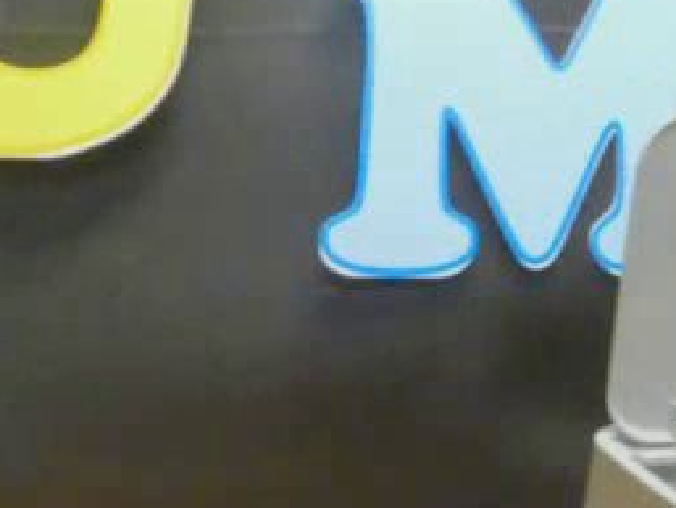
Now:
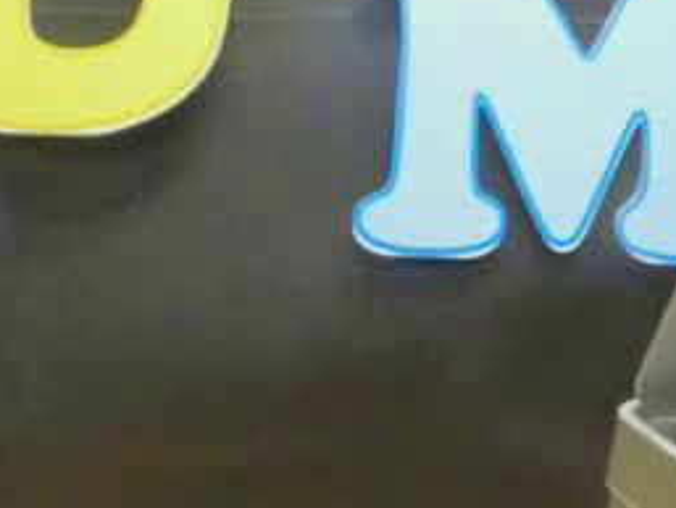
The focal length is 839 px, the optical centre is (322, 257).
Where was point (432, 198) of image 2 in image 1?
[400, 217]
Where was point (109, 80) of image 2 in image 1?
[67, 100]
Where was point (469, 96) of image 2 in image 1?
[437, 110]
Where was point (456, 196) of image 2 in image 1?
[424, 214]
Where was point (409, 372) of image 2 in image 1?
[381, 394]
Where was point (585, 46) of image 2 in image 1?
[556, 56]
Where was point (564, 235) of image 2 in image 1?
[537, 252]
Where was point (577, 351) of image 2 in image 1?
[554, 372]
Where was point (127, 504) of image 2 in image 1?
out of view
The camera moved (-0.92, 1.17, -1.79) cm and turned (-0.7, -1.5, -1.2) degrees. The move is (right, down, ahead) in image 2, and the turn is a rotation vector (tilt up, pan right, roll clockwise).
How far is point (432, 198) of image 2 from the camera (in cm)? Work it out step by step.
Match in image 1: (400, 217)
Lens distortion: too large to triangulate
Depth by eye ≈ 71.3 cm
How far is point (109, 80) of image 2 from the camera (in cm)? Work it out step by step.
Match in image 1: (67, 100)
Lens distortion: too large to triangulate
Depth by eye ≈ 72.5 cm
